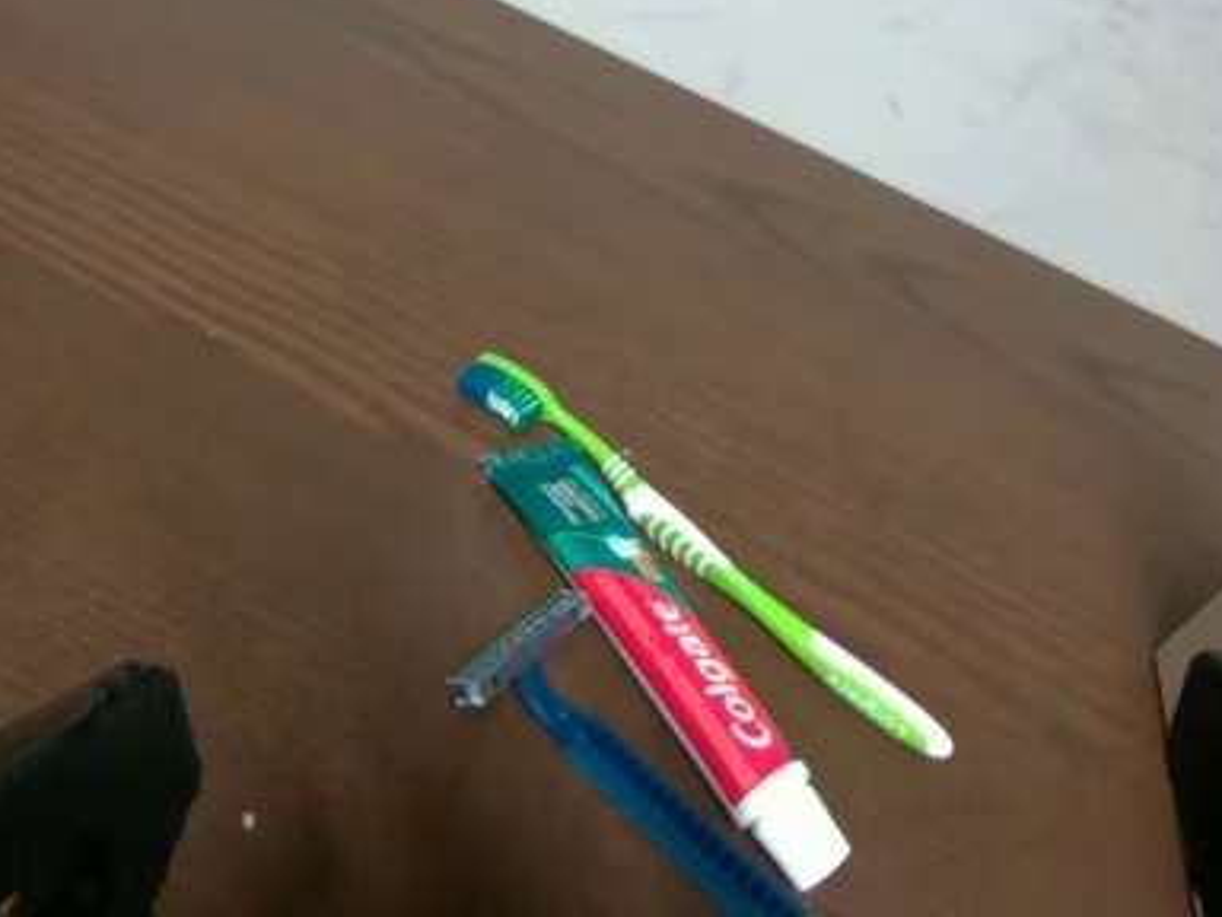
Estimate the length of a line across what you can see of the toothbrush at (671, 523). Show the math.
Real size ≈ 18.4 cm
Edge pixels: (471, 363), (950, 747)
Size in pixels = √((950 − 471)² + (747 − 363)²) = 614 px
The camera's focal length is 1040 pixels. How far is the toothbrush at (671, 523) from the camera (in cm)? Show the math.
Depth = focal length × real size ÷ size in pixels = 1040 × 18.4 ÷ 614 = 31.2 cm
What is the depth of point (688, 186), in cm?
50.7
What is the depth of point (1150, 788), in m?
0.318
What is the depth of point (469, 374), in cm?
33.4
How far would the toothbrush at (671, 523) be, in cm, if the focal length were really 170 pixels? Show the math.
Depth = focal length × real size ÷ size in pixels = 170 × 18.4 ÷ 614 = 5.1 cm
